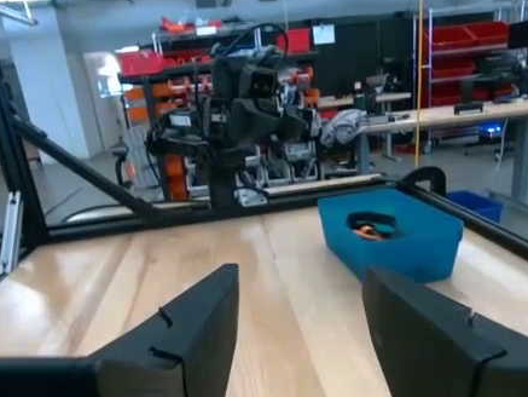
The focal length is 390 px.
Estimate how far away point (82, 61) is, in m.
4.922
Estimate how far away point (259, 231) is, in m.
0.676
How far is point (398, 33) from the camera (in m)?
4.230
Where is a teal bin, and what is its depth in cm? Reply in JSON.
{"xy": [417, 253], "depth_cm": 43.7}
